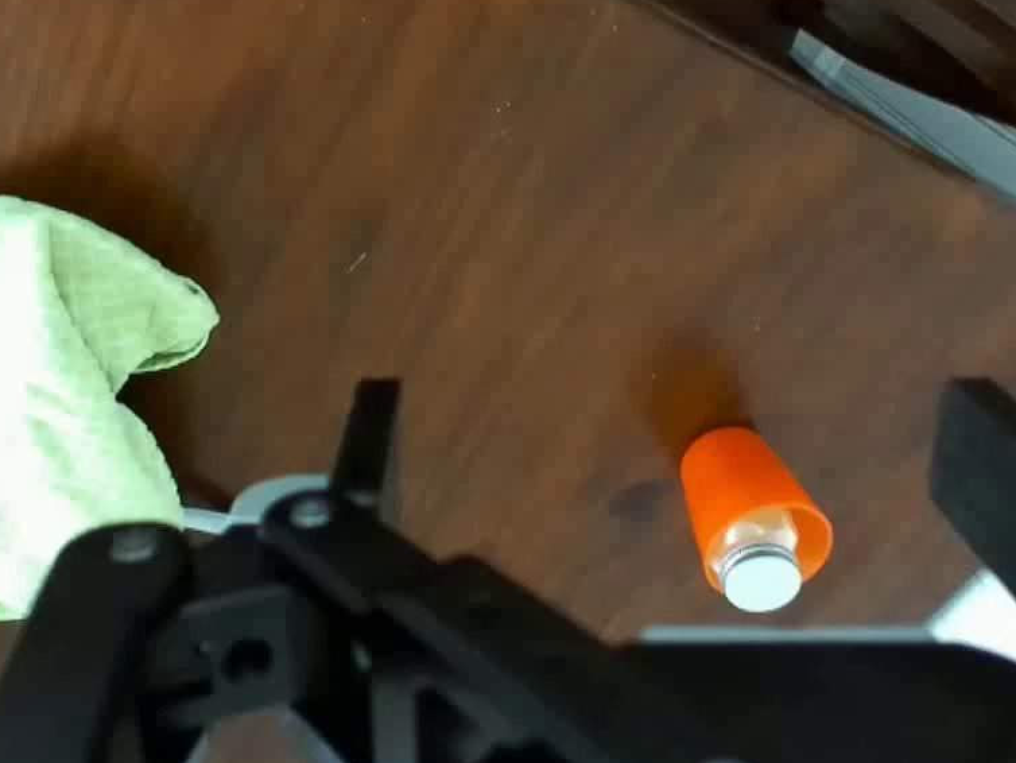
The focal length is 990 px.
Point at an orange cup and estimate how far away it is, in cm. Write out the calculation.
Location: (747, 491)
Opposite edges: (686, 449), (800, 589)
Apparent size = sqrt((800 - 686)^2 + (589 - 449)^2) = 181 px
Actual size ≈ 10.9 cm
Distance = focal length * actual size / apparent size = 990 * 10.9 / 181 = 59.6 cm
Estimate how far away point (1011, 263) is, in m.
0.61
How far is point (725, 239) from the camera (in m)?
0.57
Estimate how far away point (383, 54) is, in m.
0.48
